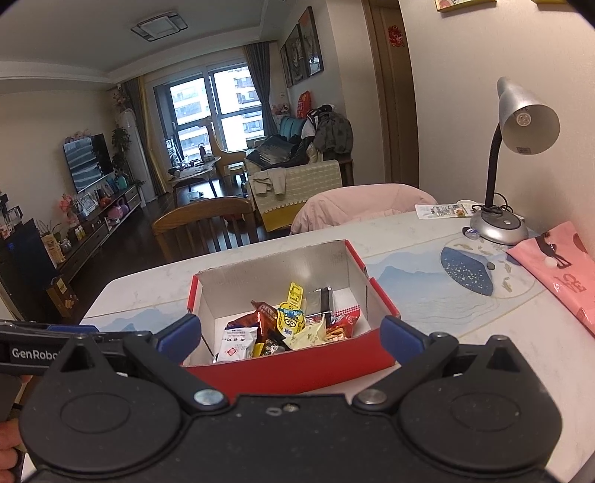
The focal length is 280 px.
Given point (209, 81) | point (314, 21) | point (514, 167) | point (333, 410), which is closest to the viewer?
point (333, 410)

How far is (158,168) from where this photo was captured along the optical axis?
436.6 cm

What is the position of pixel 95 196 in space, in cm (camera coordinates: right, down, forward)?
(-280.3, -80.0, 316.7)

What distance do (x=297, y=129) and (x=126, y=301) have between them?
3010mm

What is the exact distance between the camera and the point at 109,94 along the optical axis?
137.42 inches

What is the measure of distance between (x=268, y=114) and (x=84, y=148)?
3083 mm

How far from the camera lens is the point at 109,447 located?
3.3 centimetres

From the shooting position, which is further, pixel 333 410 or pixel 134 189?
pixel 134 189

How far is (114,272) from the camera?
2.367 m

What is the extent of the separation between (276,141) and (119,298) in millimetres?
2467

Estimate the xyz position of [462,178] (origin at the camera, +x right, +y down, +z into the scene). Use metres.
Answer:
(0.665, -0.292, 0.916)

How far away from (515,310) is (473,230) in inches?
10.97

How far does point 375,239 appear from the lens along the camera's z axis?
2.228ft

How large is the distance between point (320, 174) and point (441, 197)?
110.8cm

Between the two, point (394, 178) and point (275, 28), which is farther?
point (275, 28)

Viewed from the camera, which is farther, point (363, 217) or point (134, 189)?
point (134, 189)

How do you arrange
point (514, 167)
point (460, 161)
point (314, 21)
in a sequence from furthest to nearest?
point (314, 21) > point (460, 161) > point (514, 167)

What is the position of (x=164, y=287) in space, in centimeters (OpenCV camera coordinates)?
(-32.7, 8.8, 65.0)

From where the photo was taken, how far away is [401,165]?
7.413ft

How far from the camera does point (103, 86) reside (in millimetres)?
3110

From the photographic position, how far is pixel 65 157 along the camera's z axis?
2494mm

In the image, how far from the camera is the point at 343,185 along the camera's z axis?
215.9 cm

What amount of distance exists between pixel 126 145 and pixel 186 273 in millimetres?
4369
